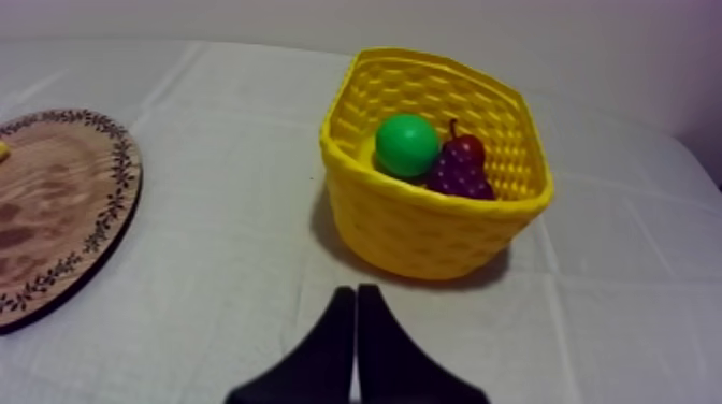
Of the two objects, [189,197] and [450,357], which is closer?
[450,357]

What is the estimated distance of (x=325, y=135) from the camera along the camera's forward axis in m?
0.281

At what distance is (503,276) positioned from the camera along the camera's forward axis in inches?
14.21

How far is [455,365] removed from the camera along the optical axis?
0.289 meters

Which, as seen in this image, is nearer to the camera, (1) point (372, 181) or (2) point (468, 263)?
(1) point (372, 181)

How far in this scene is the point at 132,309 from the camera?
27.0cm

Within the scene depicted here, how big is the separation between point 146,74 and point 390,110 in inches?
13.70

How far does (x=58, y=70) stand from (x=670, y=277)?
890 mm

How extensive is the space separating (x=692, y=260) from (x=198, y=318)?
0.567 metres

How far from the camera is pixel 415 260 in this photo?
1.038 ft

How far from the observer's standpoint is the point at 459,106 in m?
0.445

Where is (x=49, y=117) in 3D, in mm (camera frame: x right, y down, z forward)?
(-399, -107, 395)

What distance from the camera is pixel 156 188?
1.184 ft

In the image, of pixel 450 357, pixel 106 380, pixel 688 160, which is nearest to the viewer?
pixel 106 380

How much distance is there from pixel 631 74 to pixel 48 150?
35.36 inches

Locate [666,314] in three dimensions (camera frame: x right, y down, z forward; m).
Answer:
(0.315, 0.118, 0.357)

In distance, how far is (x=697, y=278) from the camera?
0.406 metres

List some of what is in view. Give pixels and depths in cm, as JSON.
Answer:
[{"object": "green fruit", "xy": [406, 145], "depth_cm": 39.6}]
